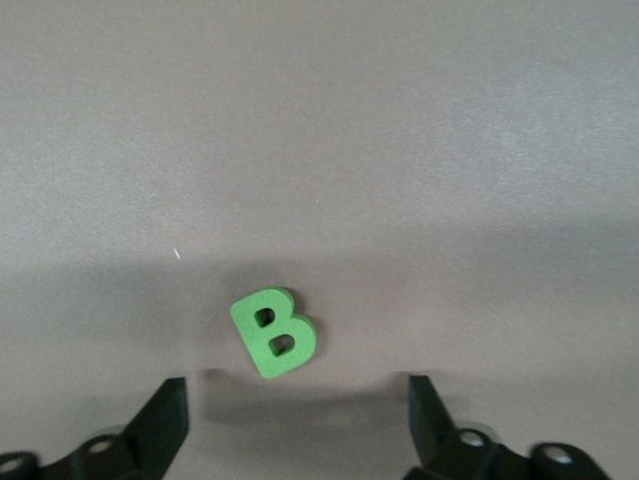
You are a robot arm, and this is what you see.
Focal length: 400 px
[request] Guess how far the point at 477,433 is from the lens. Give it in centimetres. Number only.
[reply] 10.5
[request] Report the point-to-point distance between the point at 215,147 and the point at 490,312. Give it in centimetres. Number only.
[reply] 12.1
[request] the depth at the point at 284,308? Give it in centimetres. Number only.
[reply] 14.6
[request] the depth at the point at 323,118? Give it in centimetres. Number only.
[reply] 15.0
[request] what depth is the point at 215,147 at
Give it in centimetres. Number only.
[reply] 15.4
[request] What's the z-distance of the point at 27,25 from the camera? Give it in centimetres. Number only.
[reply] 15.9
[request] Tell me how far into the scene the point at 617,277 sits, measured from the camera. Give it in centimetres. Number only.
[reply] 14.3
